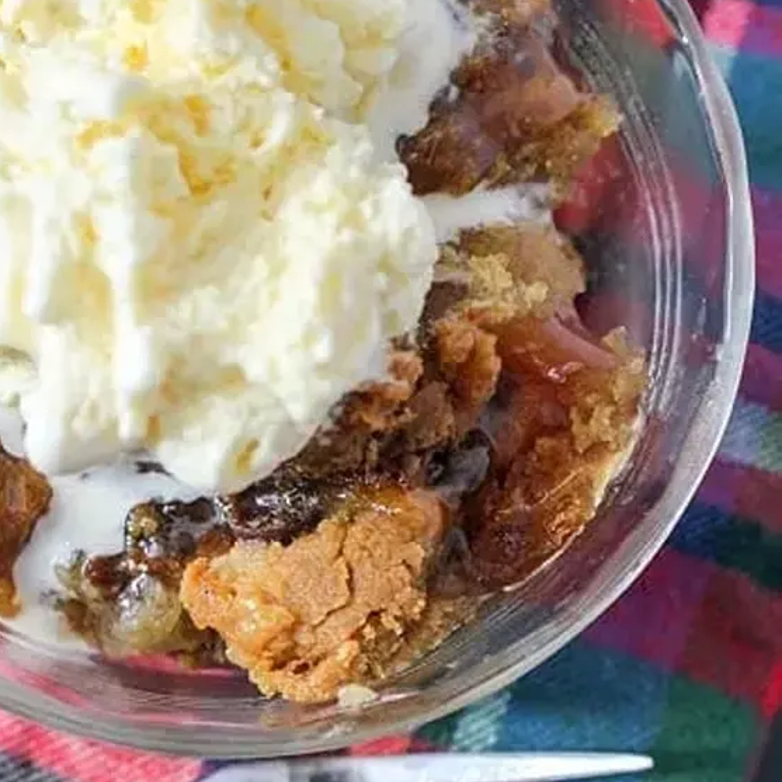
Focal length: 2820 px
Which one is closer to the lens, the spot at pixel <563, 138> or the scoop of vanilla ice cream near <159, 167>, in this image?
Answer: The scoop of vanilla ice cream near <159, 167>, it seems.
Say the depth of the fork tine near <469, 770>. (in millimeters)
Answer: 407 millimeters.
From where this photo was taken, how far away is the spot at pixel <654, 716>? (in millimeters)
Answer: Looks like 415 millimeters.
How much distance separates the camera from the spot at pixel <649, 97>? (in millimeters)
Answer: The depth is 407 millimeters.
